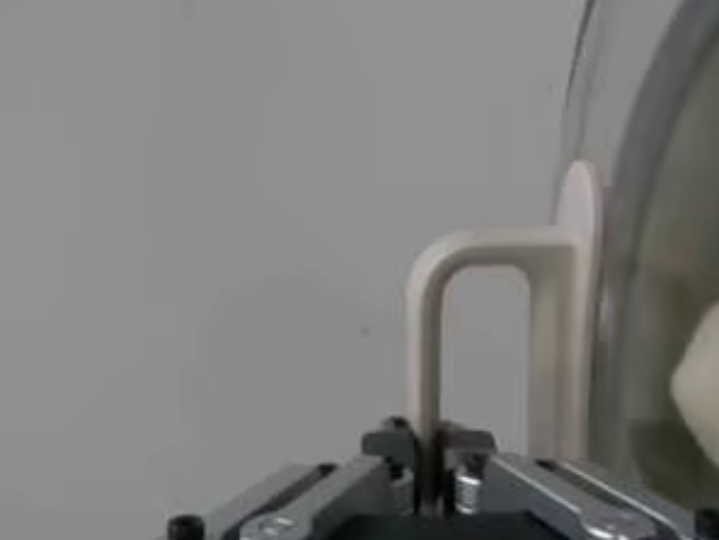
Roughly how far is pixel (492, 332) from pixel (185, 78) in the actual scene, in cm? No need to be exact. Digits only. 28
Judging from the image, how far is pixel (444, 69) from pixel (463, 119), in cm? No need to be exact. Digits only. 4
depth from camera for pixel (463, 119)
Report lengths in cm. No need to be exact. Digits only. 53
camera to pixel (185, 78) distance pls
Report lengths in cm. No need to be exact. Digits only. 54
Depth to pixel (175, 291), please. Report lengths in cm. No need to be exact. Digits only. 57
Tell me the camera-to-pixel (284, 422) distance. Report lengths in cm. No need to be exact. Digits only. 58
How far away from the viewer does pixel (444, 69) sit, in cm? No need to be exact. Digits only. 53
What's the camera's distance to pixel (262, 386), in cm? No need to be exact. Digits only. 58
